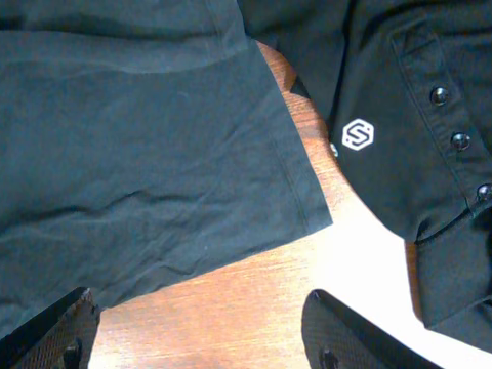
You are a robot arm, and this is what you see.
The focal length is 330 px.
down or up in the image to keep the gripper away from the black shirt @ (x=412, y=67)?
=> Down.
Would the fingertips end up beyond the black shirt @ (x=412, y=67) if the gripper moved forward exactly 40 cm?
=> Yes.
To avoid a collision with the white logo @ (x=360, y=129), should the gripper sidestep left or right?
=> Left.
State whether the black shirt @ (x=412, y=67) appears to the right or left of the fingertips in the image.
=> Right.
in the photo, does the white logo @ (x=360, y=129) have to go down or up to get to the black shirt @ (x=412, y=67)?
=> Up.
